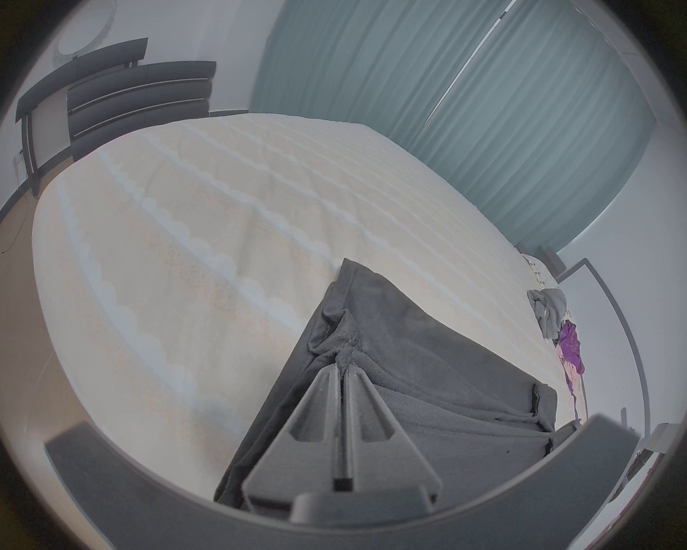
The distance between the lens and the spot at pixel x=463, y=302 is 25.1 cm.
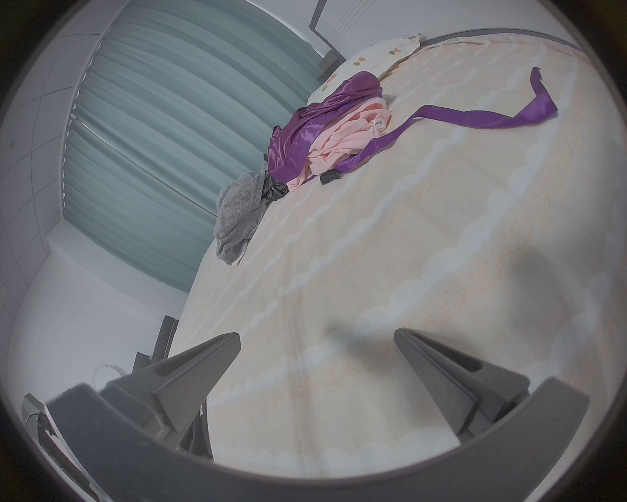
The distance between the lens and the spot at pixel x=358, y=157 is 19.4 cm.
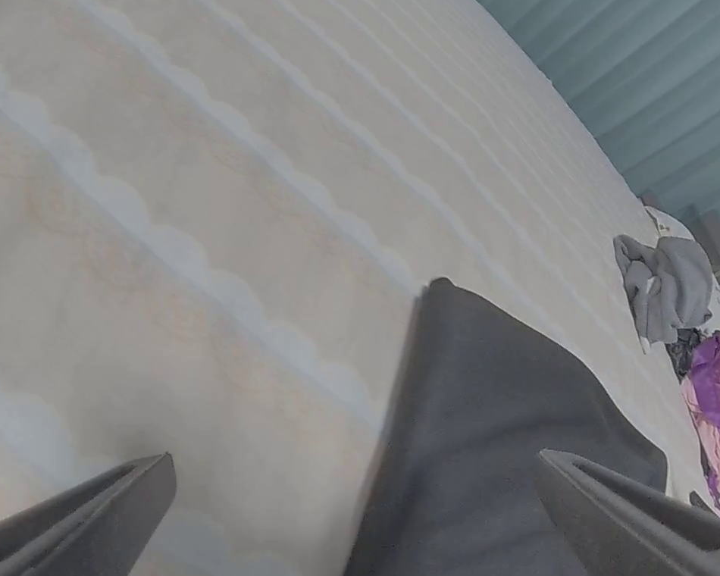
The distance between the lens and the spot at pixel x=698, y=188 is 137.6 cm.
